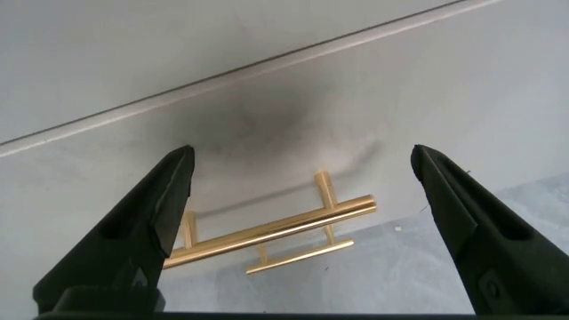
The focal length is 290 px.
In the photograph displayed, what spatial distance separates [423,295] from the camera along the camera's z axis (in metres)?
0.536

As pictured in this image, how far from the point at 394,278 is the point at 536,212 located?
1.000 feet

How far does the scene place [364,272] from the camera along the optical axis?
0.568 meters

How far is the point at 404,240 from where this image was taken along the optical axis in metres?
0.576

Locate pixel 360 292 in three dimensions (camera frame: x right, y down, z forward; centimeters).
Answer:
(15.1, 25.3, 55.7)

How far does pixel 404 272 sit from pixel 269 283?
266 millimetres

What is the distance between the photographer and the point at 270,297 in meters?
0.582

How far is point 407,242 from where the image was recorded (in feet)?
1.887

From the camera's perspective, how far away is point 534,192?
568mm

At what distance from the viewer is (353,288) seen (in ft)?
1.840

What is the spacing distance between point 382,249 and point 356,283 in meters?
0.084

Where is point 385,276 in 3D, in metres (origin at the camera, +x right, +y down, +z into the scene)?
(0.200, 0.223, 0.560)

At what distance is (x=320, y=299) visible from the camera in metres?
0.564

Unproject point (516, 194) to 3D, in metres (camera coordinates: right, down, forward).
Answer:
(0.466, 0.067, 0.571)

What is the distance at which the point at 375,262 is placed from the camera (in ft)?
1.874
